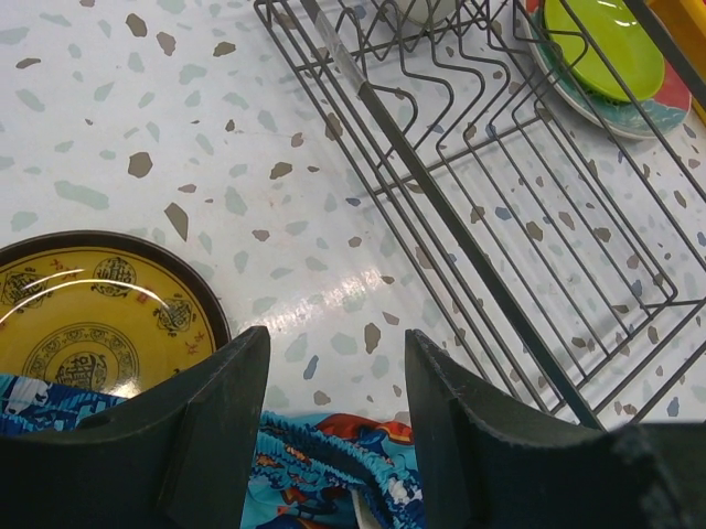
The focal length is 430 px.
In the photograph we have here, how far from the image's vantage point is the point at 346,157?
329 millimetres

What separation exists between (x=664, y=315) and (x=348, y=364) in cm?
30.2

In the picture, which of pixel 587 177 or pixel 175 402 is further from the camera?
pixel 587 177

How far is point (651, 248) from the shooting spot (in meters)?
0.41

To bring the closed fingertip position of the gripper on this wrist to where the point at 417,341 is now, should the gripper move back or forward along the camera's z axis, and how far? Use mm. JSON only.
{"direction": "back", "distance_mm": 21}

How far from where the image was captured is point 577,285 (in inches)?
14.27

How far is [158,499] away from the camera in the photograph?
0.07 meters

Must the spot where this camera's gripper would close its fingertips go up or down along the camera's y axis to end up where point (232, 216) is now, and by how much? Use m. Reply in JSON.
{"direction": "up", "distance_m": 0.059}

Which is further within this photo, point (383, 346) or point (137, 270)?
point (383, 346)

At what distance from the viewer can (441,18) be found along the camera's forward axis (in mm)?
398

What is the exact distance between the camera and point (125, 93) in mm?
289

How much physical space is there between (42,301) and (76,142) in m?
0.10

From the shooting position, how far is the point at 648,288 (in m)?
0.39

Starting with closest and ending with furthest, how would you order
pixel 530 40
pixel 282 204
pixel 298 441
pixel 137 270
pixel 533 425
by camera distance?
pixel 533 425, pixel 298 441, pixel 137 270, pixel 282 204, pixel 530 40

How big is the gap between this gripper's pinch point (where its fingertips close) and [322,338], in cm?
13.5

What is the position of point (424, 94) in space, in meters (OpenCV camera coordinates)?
(0.056, -0.152, 0.374)

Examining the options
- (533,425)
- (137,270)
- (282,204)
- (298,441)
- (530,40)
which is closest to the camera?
(533,425)

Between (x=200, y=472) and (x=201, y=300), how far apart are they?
0.595 feet

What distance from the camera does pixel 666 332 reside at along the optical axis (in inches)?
14.90

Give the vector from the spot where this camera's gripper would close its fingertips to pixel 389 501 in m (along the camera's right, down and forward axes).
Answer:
(0.022, 0.080, 0.042)

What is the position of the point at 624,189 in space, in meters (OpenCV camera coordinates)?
(0.261, -0.078, 0.419)

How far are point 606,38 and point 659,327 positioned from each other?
312mm

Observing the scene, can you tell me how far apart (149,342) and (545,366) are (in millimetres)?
211

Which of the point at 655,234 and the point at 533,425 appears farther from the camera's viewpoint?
the point at 655,234

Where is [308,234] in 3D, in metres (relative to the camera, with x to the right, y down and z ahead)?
(-0.036, -0.024, 0.300)

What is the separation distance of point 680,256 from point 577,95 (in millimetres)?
187

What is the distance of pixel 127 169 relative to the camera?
0.898ft
